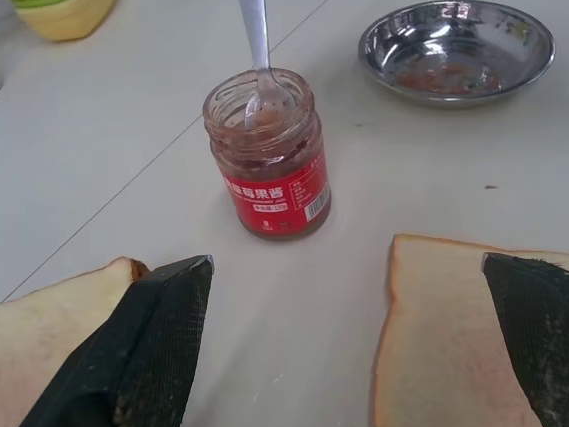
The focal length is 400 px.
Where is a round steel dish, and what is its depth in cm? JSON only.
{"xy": [456, 51], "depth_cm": 32.0}
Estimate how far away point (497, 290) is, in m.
0.10
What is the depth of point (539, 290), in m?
0.08
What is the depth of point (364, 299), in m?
0.21
